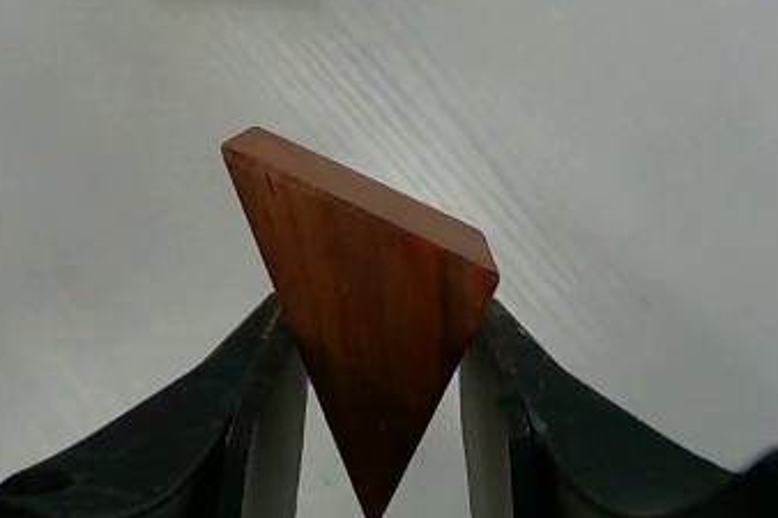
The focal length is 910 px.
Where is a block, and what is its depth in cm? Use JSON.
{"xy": [385, 282], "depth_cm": 12.2}
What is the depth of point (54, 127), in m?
0.312
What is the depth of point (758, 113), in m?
0.305
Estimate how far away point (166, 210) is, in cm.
30.6
